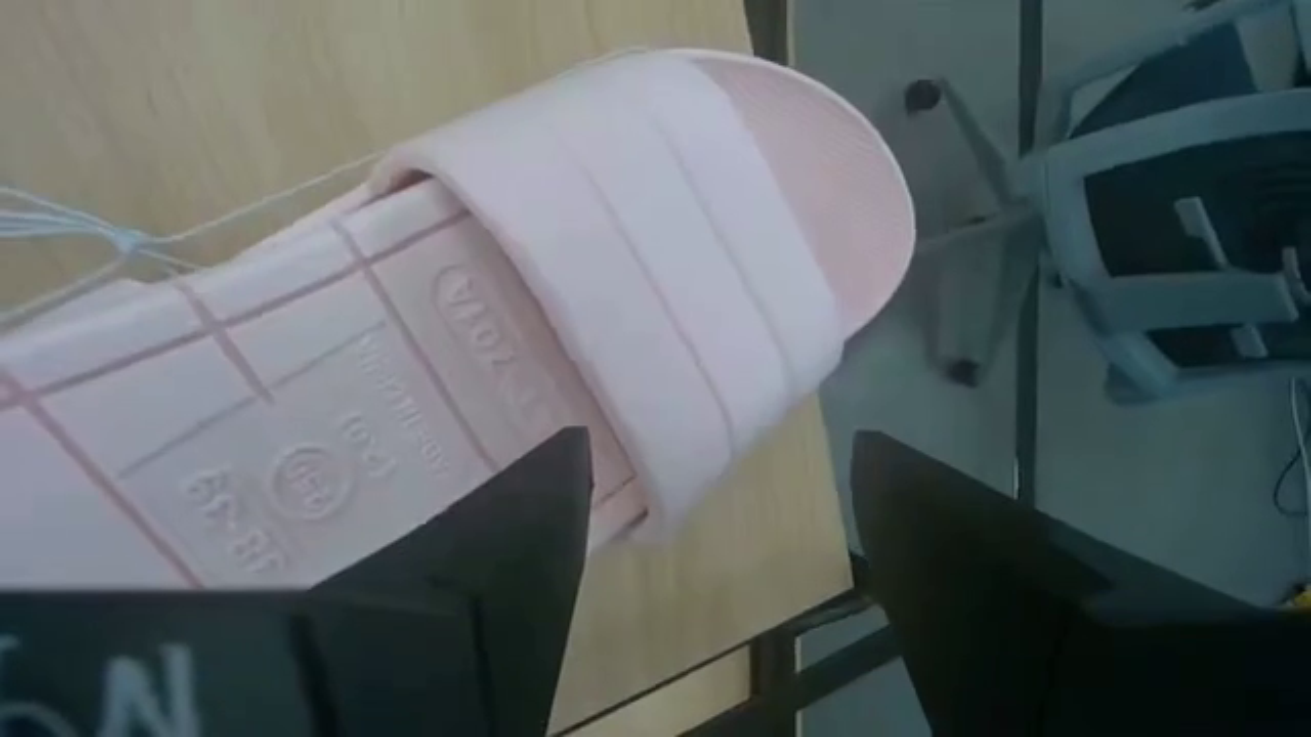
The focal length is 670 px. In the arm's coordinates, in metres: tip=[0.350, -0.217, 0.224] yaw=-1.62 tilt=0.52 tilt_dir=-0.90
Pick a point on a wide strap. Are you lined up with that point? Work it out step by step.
Wide strap: pixel (607, 170)
Going straight down, the gripper lands at: (645, 455)
Error right in the image ≈ -0.008 m
Error up in the image ≈ 0.058 m
Image right, in the arm's axes = (cos(yaw), sin(yaw)) = (cos(-1.62), sin(-1.62)) = (-0.049, -0.999)
Image up, in the arm's axes = (-sin(yaw), cos(yaw)) = (0.999, -0.049)
Move = error right * image right + error up * image up = -0.008 * (-0.049, -0.999) + 0.058 * (0.999, -0.049) = (0.058, 0.005) m
Goal = tip + move = (0.350, -0.217) + (0.058, 0.005) = (0.408, -0.212) m
Distance to move = sqrt(0.058^2 + 0.005^2) = 0.058 m
Lined up (within 0.02 m)? 0.058 >= 0.02, so no
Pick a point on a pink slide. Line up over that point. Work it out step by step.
Pink slide: pixel (607, 263)
Going straight down, the gripper lands at: (645, 455)
Error right in the image ≈ -0.008 m
Error up in the image ≈ 0.039 m
Image right, in the arm's axes = (cos(yaw), sin(yaw)) = (cos(-1.62), sin(-1.62)) = (-0.049, -0.999)
Image up, in the arm's axes = (-sin(yaw), cos(yaw)) = (0.999, -0.049)
Move = error right * image right + error up * image up = -0.008 * (-0.049, -0.999) + 0.039 * (0.999, -0.049) = (0.039, 0.006) m
Goal = tip + move = (0.350, -0.217) + (0.039, 0.006) = (0.389, -0.211) m
Distance to move = sqrt(0.039^2 + 0.006^2) = 0.039 m
Lined up before moving (within 0.02 m)? 0.039 >= 0.02, so no
